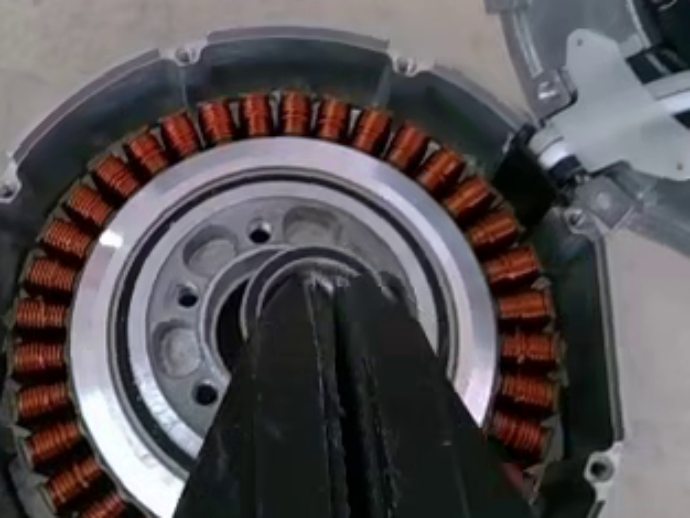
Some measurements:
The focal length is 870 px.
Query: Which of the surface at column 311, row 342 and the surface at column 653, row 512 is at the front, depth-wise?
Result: the surface at column 311, row 342
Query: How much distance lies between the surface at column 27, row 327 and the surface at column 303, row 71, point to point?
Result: roughly 2.2 in
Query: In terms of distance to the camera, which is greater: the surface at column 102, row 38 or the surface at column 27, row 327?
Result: the surface at column 102, row 38
